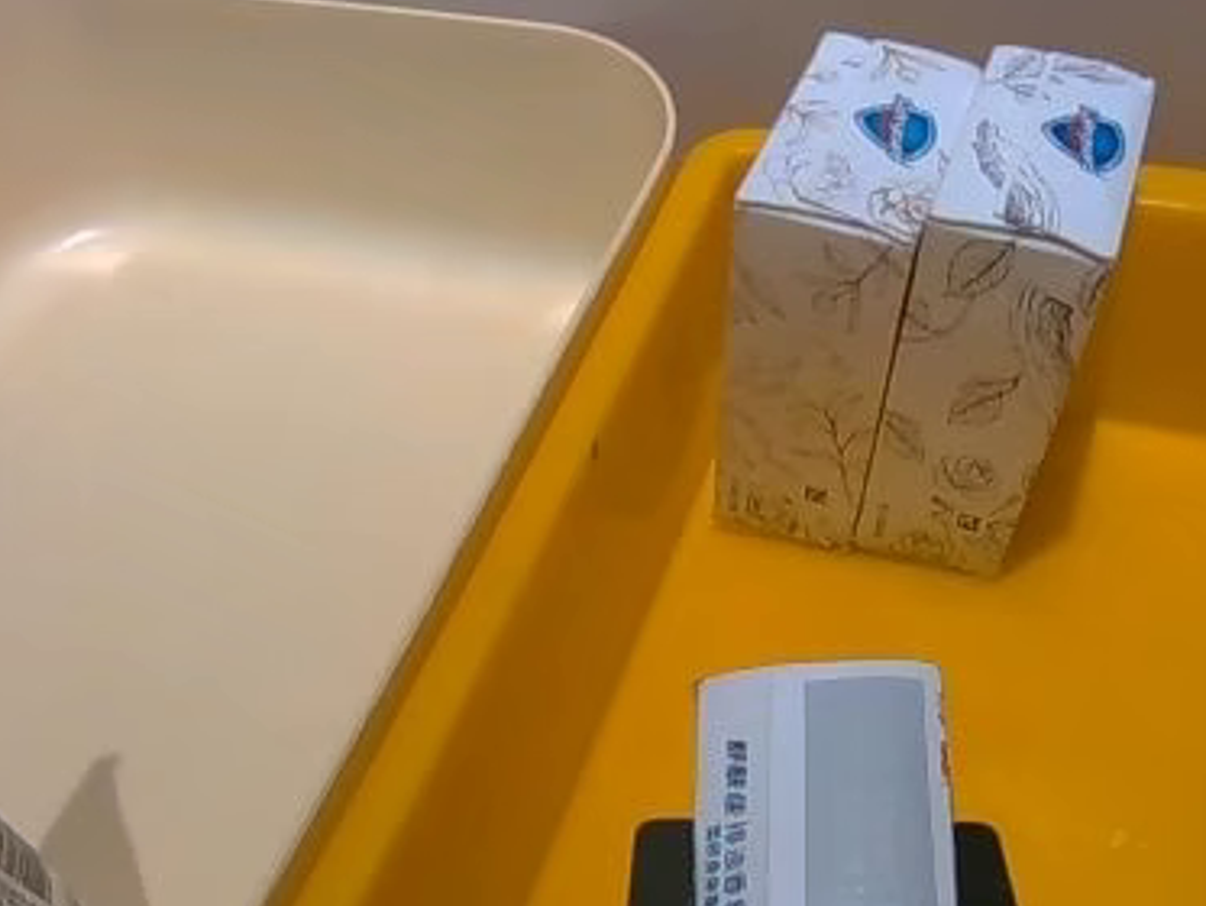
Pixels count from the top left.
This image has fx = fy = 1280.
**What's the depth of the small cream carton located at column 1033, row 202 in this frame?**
9.1in

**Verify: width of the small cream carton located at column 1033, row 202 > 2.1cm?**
yes

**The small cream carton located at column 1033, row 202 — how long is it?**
4.4in

